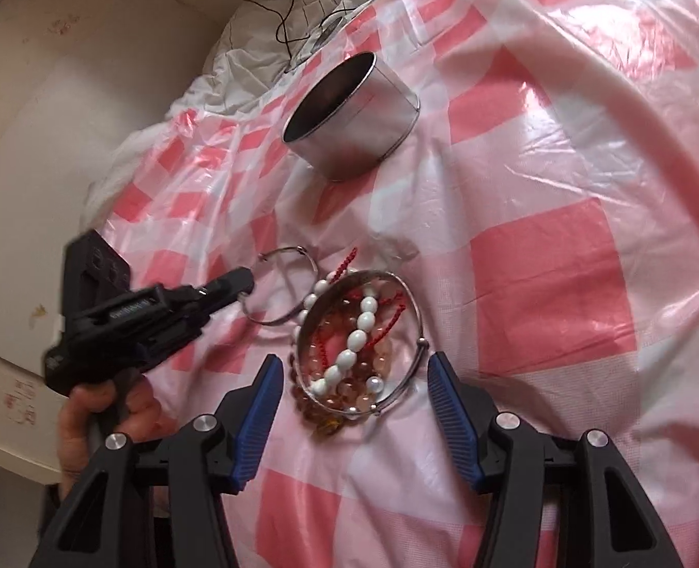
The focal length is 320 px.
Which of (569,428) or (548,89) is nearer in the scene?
(569,428)

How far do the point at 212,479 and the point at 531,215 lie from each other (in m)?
0.130

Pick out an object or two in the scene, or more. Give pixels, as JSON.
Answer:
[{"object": "thin bangle", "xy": [283, 284]}]

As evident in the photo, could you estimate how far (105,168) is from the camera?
1.413 ft

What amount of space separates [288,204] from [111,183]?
41.9 centimetres

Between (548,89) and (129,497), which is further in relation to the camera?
(548,89)

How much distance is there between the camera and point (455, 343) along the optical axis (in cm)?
10.9

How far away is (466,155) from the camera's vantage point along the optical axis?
136mm

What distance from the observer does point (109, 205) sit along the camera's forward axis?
42.6cm

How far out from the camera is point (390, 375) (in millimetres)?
131

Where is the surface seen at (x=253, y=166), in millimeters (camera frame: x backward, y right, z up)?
(-376, -124, 151)

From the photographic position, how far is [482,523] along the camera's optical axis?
2.64 inches

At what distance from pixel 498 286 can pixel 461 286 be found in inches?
0.63

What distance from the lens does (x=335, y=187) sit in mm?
229

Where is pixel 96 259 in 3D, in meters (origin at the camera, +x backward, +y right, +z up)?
(-0.192, -0.200, 0.019)

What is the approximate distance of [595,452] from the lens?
52mm

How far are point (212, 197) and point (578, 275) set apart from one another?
18.56 inches

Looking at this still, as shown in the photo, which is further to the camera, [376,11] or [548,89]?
[376,11]
